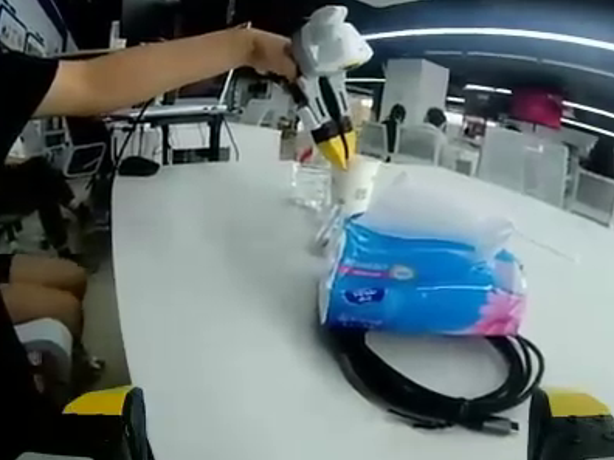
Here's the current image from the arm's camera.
- Tell me the distance between the spot at [200, 327] and the spot at [304, 50]. [millimetres]
= 305
- Tell me the distance between the spot at [276, 414] and the spot at [279, 347]. [millimetres]
= 54
- Tell me the distance between the spot at [441, 172] and the spot at [391, 51]. [millimetres]
= 4200
- From where this photo was taken, how far away is the spot at [441, 172] in millimetres?
= 1098
- Which is nearer in depth, the spot at [304, 50] or the spot at [279, 347]?
= spot at [279, 347]
